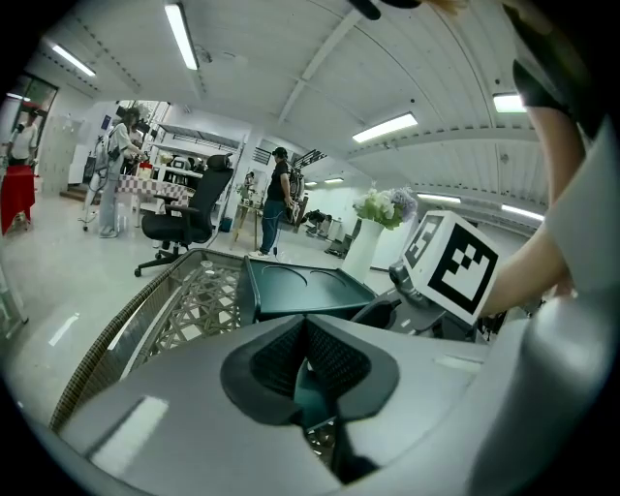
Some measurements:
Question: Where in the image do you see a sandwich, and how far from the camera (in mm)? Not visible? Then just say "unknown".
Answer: unknown

